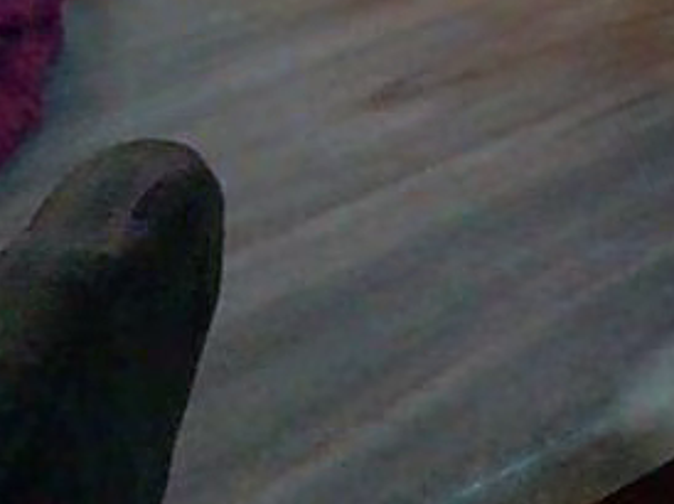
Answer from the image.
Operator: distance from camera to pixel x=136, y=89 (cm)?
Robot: About 26.5 centimetres
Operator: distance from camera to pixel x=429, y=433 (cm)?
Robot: About 15.0 centimetres
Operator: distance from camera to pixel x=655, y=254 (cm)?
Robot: About 17.4 centimetres
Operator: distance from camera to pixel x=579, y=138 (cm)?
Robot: About 21.0 centimetres
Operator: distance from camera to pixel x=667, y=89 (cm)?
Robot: About 22.3 centimetres
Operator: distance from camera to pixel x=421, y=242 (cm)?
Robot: About 18.9 centimetres
